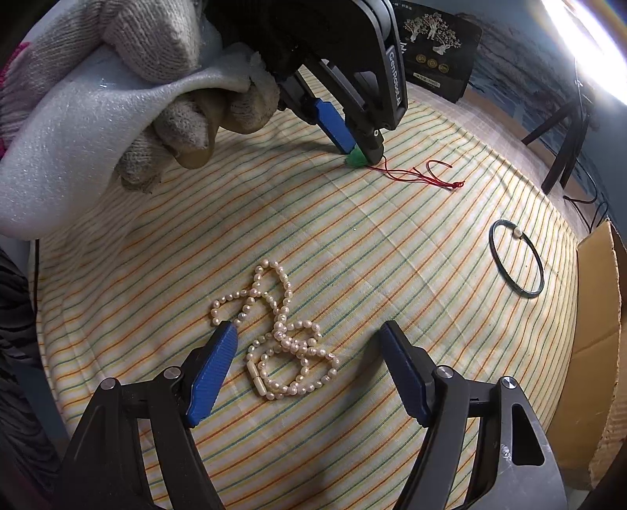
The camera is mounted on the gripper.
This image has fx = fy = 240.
[request] How far would I have to move to get from point (163, 241) to point (252, 118) in a straight line in centimeters?
[reply] 10.1 cm
[request] Estimate, in the real 3D scene, the distance from point (262, 425) to point (262, 439). Measure in centimeters.
[reply] 0.8 cm
[request] From the camera, how far is point (309, 57) in centimeters?
[reply] 8.4 cm
[request] In terms of distance to the camera, which is greater: point (163, 241) or point (431, 395)?
[reply] Point (163, 241)
[request] When you look at this photo, can you tell me which of the two, point (340, 199) or point (252, 118), is positioned farther away from the camera that took it?
[reply] Point (340, 199)
